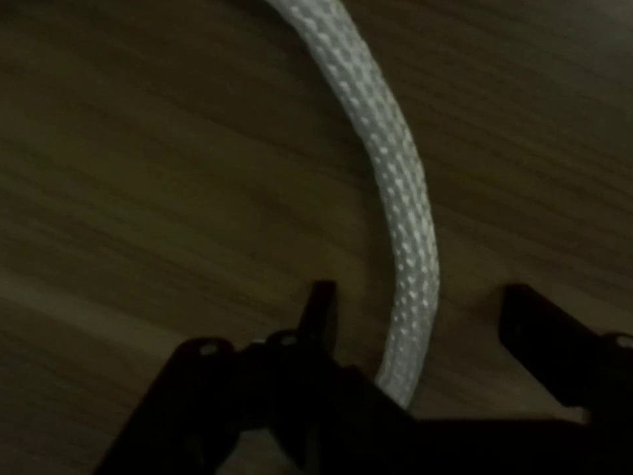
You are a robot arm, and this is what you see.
camera depth of the spot at [527, 400]: 178 millimeters
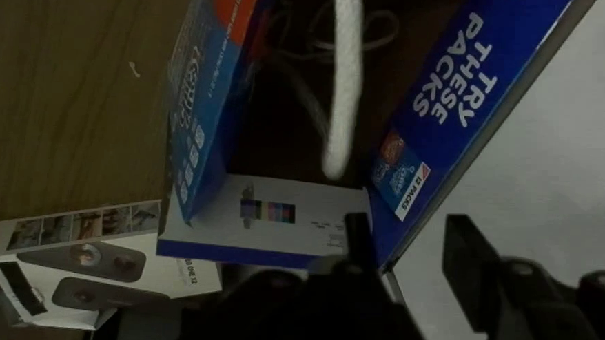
camera depth of the spot at [444, 294]: 316 millimeters
